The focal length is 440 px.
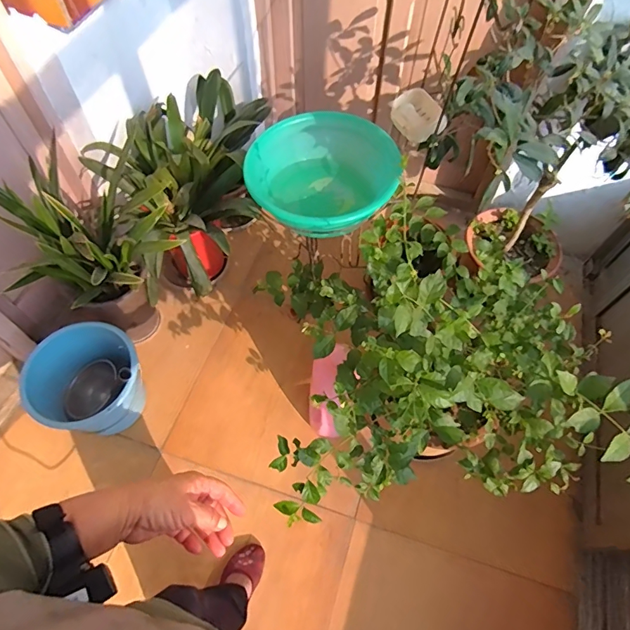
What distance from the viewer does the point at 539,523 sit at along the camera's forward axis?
3.749 feet

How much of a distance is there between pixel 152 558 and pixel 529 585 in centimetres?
98.6

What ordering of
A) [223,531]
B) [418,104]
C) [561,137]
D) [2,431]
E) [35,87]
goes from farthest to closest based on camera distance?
1. [2,431]
2. [35,87]
3. [418,104]
4. [561,137]
5. [223,531]

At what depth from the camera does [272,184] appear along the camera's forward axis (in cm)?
119.0

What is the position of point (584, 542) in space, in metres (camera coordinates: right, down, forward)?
(0.690, 0.583, 1.126)

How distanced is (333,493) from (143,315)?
2.483 ft

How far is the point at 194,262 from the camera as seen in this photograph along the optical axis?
4.242 ft

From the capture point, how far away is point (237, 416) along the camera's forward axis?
132.8cm

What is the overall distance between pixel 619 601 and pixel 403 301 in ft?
3.05

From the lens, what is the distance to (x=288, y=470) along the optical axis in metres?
1.24

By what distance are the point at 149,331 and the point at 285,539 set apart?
75.0cm

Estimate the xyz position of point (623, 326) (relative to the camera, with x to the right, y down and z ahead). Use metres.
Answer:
(0.882, 0.034, 1.259)

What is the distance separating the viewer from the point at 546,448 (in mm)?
918

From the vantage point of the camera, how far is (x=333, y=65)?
1.46 meters

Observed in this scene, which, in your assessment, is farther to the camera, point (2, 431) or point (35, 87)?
point (2, 431)

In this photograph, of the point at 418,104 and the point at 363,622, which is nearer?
the point at 418,104

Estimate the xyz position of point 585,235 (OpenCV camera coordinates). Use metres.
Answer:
(0.939, -0.276, 1.528)

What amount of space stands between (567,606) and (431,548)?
0.34m

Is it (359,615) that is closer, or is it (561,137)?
(561,137)

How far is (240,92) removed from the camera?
1.49 metres

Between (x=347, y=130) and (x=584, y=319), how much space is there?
1007mm

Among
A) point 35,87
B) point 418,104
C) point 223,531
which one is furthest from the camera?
point 35,87

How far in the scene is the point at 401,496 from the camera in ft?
3.97
